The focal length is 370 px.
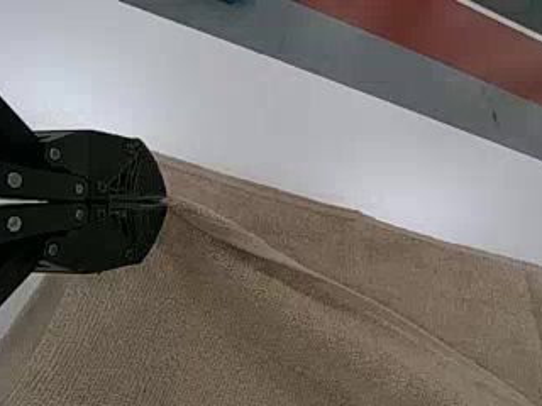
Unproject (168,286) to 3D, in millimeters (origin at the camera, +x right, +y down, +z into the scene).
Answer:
(-64, 53, 233)

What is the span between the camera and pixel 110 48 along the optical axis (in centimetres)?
32.4

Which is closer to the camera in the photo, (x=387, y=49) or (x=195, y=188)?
(x=195, y=188)

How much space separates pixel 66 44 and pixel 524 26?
346.2 centimetres

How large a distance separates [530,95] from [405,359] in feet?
8.66

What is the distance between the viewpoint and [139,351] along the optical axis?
0.21 meters

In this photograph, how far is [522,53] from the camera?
2.49 meters

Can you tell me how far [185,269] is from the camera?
23.8 cm

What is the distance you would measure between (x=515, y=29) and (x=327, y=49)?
1858 mm

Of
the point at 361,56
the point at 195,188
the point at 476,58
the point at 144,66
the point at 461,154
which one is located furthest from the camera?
the point at 476,58

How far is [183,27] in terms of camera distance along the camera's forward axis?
0.36 meters

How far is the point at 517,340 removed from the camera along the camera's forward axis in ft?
0.99

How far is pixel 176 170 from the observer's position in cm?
28.4

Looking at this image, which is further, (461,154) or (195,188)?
(461,154)

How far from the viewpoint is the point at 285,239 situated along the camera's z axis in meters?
0.28

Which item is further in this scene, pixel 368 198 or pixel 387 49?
pixel 387 49

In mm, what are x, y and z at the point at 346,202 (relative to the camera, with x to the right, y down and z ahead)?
(67, -1, 322)

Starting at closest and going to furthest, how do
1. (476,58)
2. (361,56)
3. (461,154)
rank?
(461,154) → (361,56) → (476,58)

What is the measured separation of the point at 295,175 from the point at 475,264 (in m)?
0.18

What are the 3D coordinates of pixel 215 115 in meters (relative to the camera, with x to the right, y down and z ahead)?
(-0.048, -0.077, 0.325)

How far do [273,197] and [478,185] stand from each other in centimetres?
24.3

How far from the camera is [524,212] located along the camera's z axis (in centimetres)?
39.1

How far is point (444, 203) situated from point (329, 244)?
14.7 centimetres
